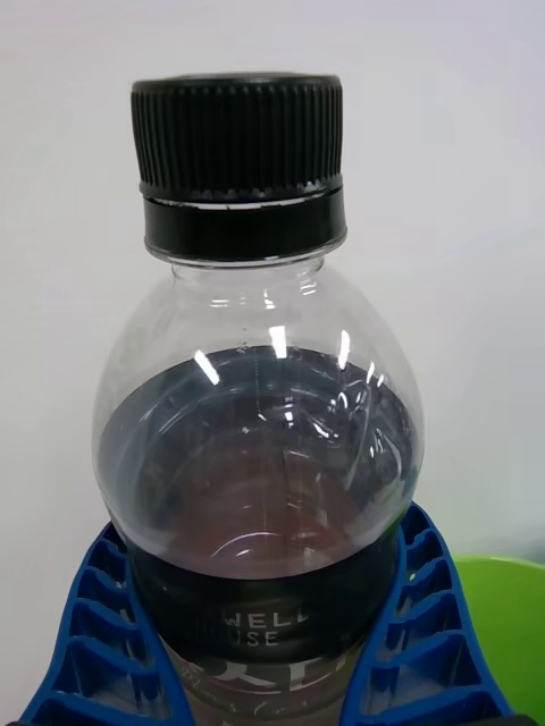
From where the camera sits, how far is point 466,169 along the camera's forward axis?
1.001 ft

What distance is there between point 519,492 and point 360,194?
0.279 m

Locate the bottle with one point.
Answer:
[261, 432]

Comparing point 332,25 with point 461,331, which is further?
point 461,331

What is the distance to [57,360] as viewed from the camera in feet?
0.813

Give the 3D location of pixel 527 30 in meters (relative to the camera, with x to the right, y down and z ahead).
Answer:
(0.173, -0.227, 0.299)

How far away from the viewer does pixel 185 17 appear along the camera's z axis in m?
0.256

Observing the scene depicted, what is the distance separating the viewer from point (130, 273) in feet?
0.831

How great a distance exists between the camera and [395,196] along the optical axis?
0.293 meters

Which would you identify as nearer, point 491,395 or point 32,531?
point 32,531

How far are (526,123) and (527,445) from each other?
24.5 cm

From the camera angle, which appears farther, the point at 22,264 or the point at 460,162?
the point at 460,162

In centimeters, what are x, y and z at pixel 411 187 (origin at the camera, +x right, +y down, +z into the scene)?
(9.4, -11.8, 29.5)

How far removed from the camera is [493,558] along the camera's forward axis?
1.110 feet

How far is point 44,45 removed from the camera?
0.800 ft

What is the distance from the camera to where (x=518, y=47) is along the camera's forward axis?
0.300 metres

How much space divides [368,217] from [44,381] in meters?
0.221

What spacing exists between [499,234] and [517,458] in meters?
0.181
